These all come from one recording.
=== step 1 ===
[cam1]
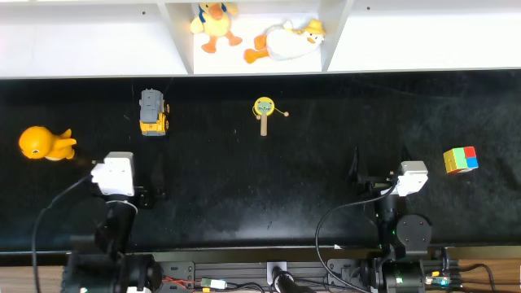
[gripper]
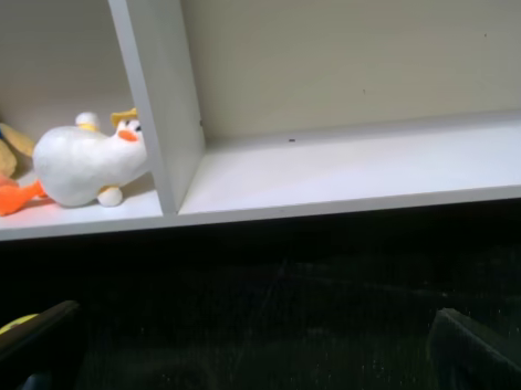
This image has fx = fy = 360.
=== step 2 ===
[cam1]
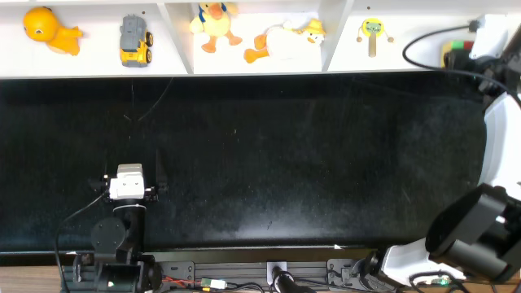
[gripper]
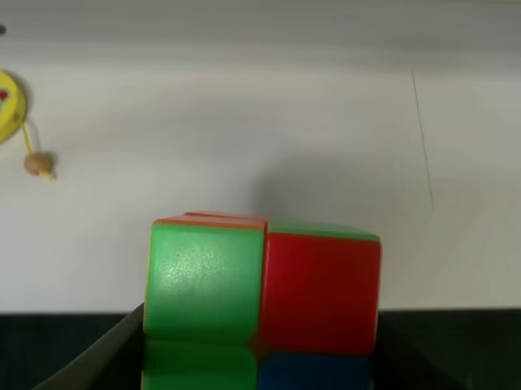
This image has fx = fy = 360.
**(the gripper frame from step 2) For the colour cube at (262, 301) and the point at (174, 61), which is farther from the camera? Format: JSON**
{"result": "point at (174, 61)"}

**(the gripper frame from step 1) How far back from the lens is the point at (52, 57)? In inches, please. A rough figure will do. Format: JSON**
{"result_in": 16}

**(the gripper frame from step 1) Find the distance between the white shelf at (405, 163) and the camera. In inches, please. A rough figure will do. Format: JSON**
{"result_in": 14}

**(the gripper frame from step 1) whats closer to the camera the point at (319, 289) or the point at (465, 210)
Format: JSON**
{"result": "point at (319, 289)"}

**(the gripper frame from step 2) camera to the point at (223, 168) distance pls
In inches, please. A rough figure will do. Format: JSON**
{"result_in": 8}

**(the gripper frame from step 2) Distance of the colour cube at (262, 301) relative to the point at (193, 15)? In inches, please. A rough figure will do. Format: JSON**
{"result_in": 8}

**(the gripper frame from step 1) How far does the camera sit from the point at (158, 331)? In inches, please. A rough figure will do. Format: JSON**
{"result_in": 12}

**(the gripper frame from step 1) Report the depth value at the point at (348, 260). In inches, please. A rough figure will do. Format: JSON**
{"result_in": 15}

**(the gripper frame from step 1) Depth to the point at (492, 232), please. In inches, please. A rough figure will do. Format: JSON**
{"result_in": 15}

